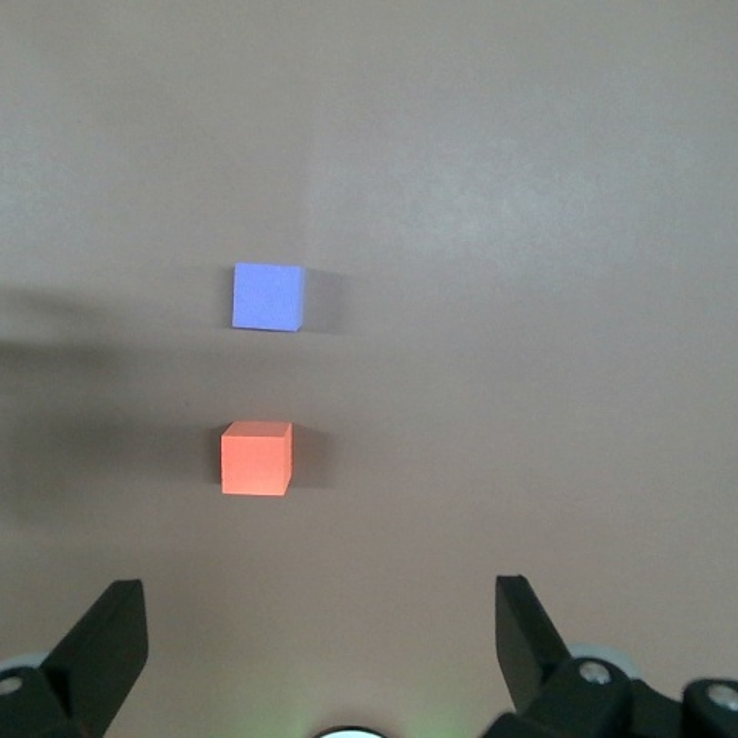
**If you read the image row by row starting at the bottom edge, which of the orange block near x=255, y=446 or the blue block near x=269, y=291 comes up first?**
the orange block

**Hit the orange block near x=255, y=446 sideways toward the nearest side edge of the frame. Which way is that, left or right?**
left

